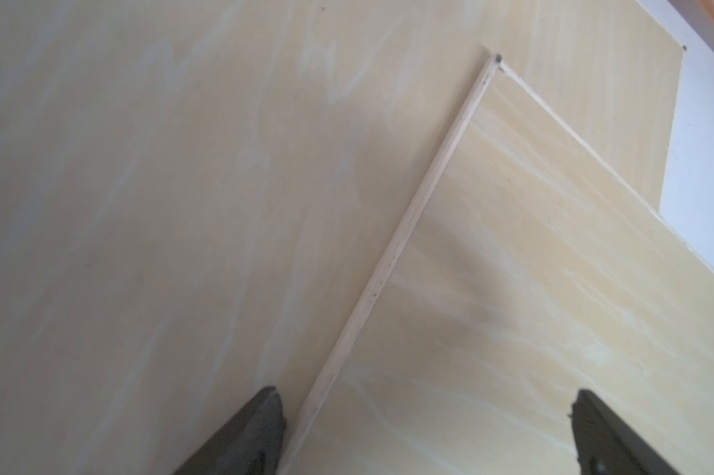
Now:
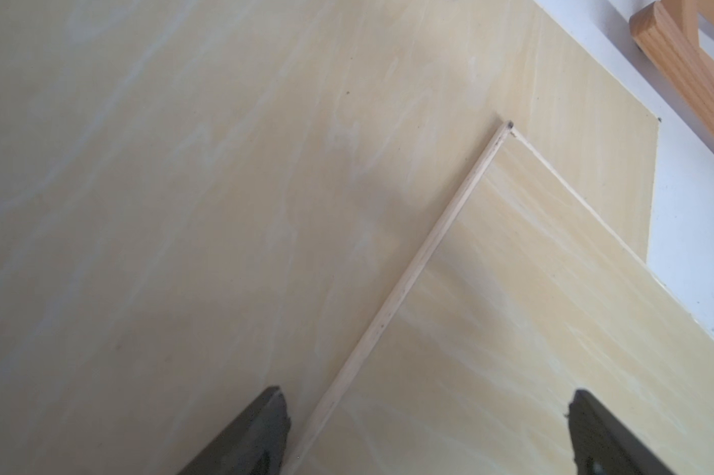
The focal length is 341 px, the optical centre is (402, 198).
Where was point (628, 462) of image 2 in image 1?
on the gripper
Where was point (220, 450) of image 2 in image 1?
on the gripper
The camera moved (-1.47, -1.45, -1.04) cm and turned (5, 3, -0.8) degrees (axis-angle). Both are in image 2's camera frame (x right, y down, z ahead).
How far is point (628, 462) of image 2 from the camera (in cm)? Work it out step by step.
Same point in image 1: it moves with the camera, so can't triangulate
Depth ≈ 6.4 cm
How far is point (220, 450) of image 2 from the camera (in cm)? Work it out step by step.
Same point in image 1: it moves with the camera, so can't triangulate
Depth ≈ 7.1 cm
